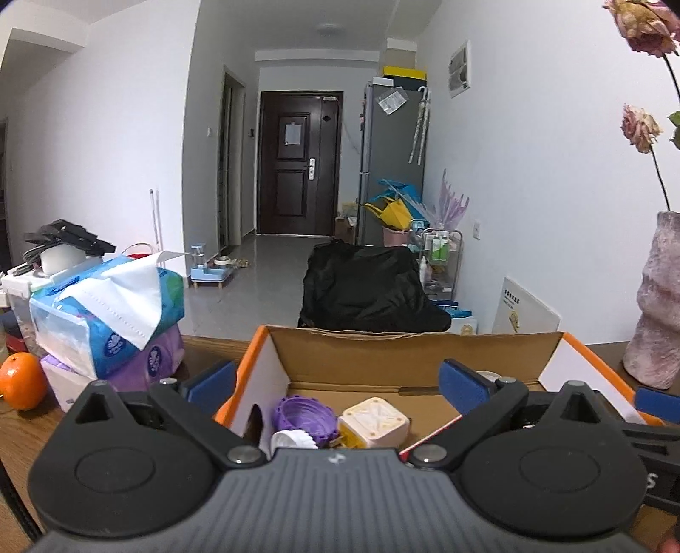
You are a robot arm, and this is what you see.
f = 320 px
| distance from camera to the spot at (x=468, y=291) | 66.5 inches |
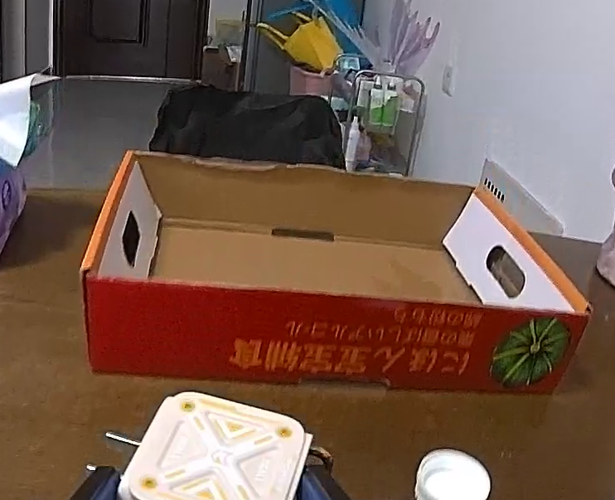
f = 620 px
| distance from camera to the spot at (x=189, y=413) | 6.1 inches |
